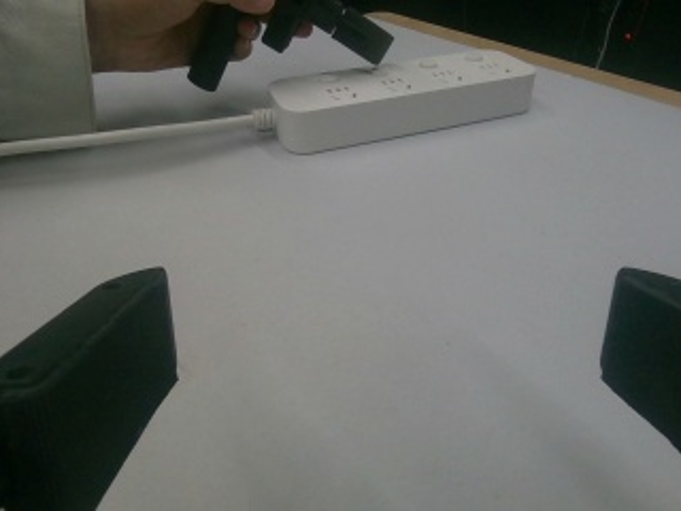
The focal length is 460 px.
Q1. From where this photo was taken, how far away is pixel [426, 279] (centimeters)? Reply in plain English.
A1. By my estimate, pixel [426, 279] is 22.0 centimeters from the camera.

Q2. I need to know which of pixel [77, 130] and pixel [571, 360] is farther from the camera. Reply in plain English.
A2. Of the two, pixel [77, 130] and pixel [571, 360], the farther is pixel [77, 130].

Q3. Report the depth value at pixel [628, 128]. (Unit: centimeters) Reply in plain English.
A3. From the viewpoint of this photo, pixel [628, 128] is 34.5 centimeters away.

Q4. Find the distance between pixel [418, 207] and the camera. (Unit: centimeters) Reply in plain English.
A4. Measured from the camera, pixel [418, 207] is 26.7 centimeters away.

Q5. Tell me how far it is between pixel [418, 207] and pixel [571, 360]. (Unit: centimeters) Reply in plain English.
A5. The segment joining pixel [418, 207] and pixel [571, 360] has a length of 11.9 centimeters.

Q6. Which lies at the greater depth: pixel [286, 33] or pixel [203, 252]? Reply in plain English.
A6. Comparing pixel [203, 252] and pixel [286, 33], the more distant object is pixel [286, 33].

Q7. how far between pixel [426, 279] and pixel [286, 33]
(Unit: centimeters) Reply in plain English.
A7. distance from pixel [426, 279] to pixel [286, 33] is roughly 21.4 centimeters

